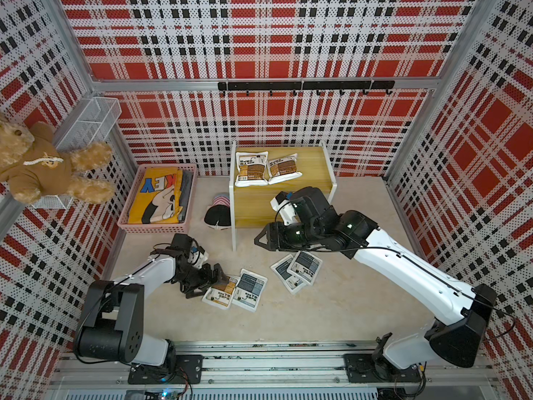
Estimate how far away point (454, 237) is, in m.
0.884
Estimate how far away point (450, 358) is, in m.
0.450
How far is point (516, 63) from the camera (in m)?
0.680
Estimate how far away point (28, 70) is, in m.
0.676
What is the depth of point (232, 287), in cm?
88.6
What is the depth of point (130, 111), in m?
1.016
